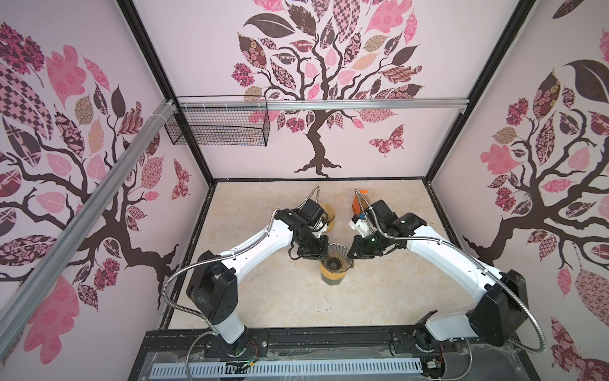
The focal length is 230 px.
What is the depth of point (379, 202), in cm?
65.4
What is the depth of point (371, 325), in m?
0.789
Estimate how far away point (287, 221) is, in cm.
58.6
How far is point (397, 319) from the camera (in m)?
0.806
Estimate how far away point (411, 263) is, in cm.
93.3
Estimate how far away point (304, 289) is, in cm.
87.0
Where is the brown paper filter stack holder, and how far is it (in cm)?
(358, 205), 101.3 cm
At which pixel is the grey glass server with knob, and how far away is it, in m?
(331, 282), 0.859 m
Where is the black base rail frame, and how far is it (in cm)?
(397, 346), 74.6 cm
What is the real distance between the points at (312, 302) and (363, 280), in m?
0.214
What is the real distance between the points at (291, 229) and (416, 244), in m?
0.301
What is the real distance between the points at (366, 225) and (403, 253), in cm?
33.8
